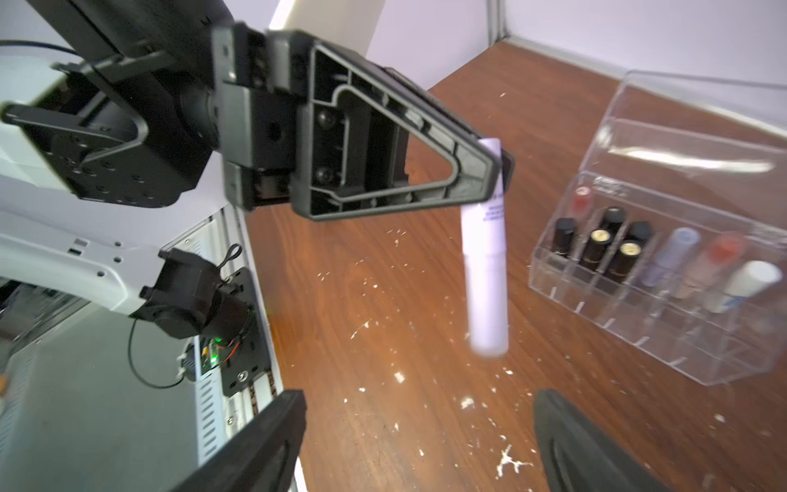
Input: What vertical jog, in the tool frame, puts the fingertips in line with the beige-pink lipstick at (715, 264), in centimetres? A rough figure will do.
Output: 3 centimetres down.
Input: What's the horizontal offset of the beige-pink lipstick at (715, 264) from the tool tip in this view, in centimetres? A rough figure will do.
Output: 27 centimetres to the right.
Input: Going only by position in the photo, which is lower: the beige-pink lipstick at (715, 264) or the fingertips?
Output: The fingertips.
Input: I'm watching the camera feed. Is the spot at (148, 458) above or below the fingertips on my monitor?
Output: Below.
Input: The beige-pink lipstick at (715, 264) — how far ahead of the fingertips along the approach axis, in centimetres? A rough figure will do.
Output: 15 centimetres.
